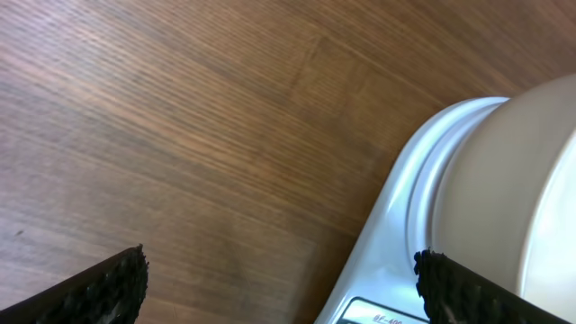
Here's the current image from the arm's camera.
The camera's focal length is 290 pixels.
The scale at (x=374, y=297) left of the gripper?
no
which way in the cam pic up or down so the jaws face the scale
down
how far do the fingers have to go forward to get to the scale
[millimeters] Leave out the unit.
55
